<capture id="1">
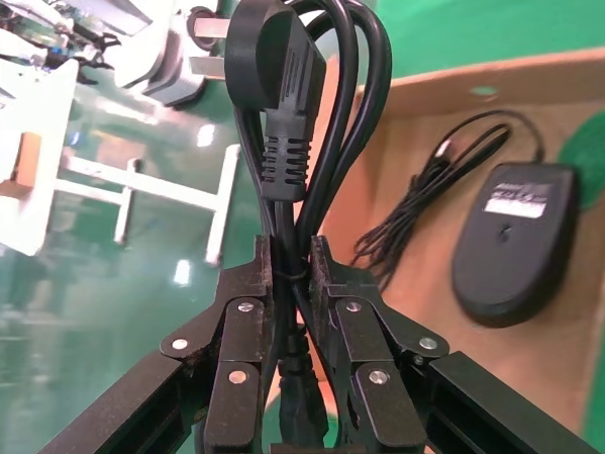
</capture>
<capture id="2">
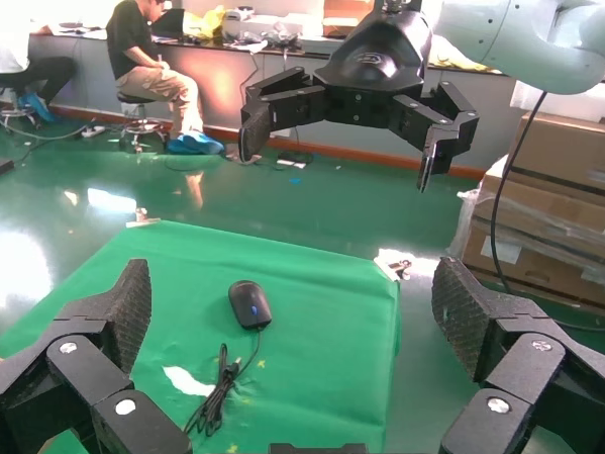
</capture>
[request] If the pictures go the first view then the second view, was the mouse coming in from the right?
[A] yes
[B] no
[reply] A
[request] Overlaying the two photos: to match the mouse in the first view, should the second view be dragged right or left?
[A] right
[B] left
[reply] A
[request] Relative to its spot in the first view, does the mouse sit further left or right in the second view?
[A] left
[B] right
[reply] A
